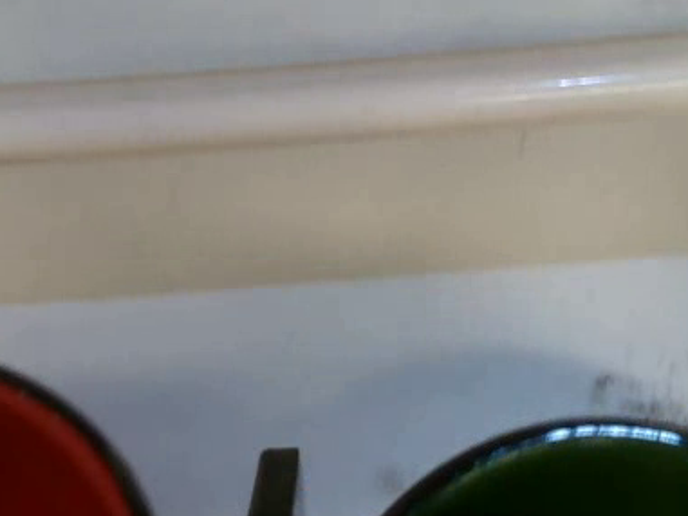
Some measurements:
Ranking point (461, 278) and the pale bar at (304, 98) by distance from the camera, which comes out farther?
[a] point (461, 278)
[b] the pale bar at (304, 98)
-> a
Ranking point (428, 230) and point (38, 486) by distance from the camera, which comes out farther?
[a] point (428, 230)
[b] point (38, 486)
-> a
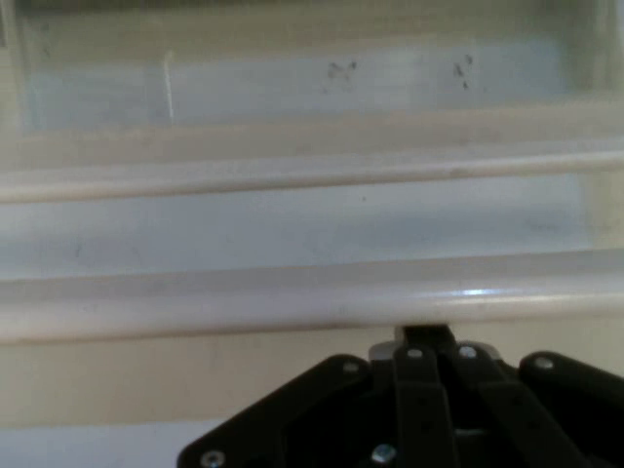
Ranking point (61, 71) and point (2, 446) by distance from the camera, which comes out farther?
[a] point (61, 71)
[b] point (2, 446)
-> a
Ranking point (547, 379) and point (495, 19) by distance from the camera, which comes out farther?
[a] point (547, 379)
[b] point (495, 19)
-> b
